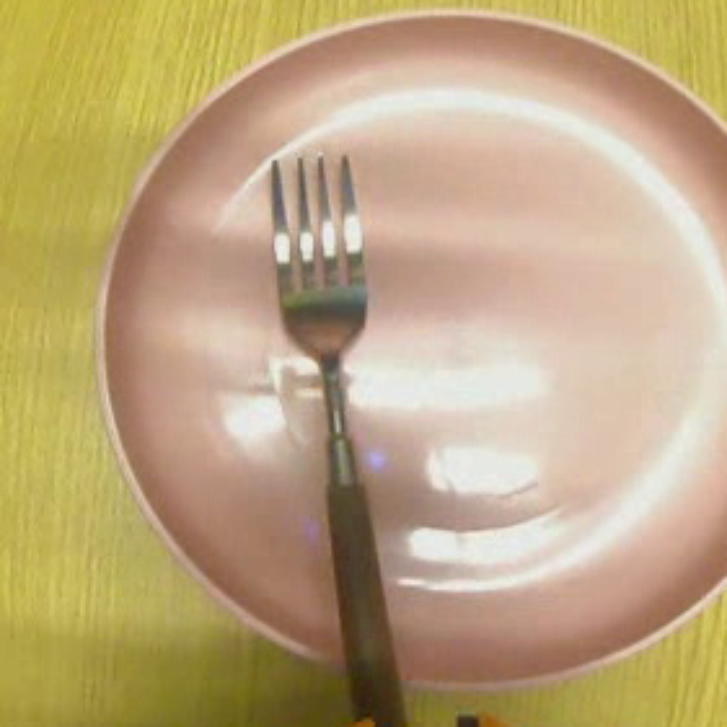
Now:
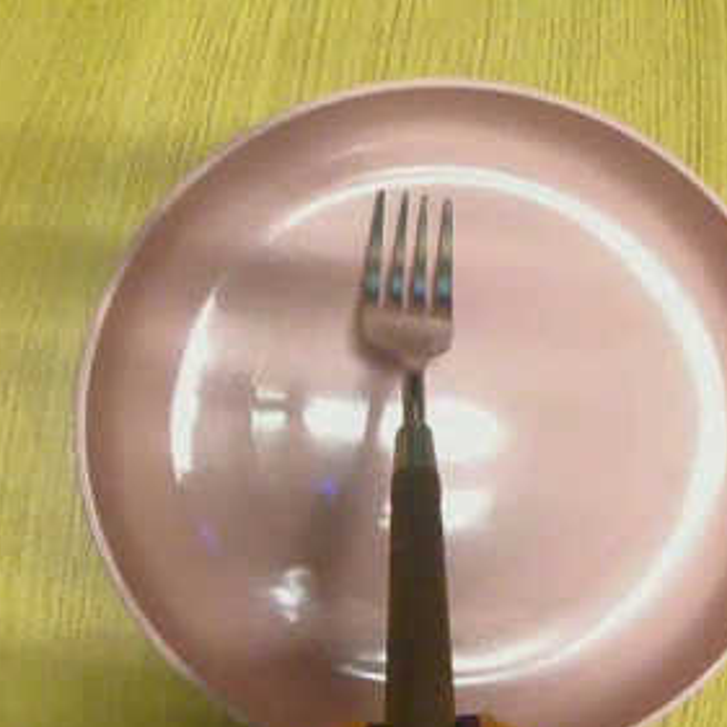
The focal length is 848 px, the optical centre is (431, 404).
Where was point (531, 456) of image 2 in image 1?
[538, 361]
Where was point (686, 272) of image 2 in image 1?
[683, 179]
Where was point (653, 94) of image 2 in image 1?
[640, 18]
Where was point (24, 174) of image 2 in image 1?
[41, 127]
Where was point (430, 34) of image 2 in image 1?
out of view
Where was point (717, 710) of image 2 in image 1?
out of view
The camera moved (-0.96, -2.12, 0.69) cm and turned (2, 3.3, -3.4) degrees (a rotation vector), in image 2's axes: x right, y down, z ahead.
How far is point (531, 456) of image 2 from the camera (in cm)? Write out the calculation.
In image 1: (538, 361)
Lens distortion: too large to triangulate
Estimated depth ≈ 23.9 cm
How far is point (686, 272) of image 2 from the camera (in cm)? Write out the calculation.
In image 1: (683, 179)
Lens distortion: too large to triangulate
Estimated depth ≈ 24.5 cm
